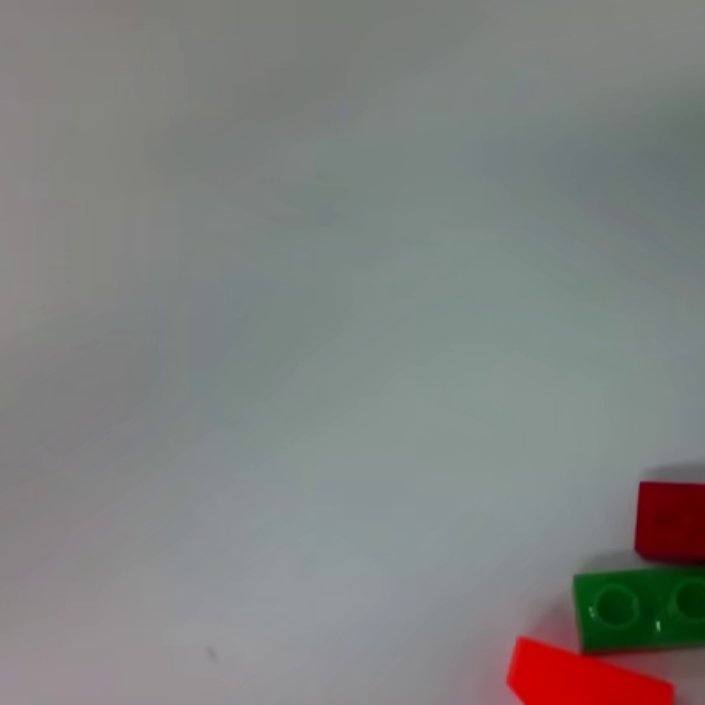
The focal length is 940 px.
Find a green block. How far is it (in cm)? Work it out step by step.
Location: (662, 606)
Edge pixels: (652, 569), (657, 647)
Size in pixels = sqrt((657 - 652)^2 + (647 - 569)^2) = 78 px
Real size: about 1.6 cm
Distance from the camera = focal length * real size / size in pixels = 940 * 1.6 / 78 = 19.3 cm
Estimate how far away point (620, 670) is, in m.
0.19
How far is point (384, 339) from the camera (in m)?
0.24
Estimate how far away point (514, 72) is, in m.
0.26
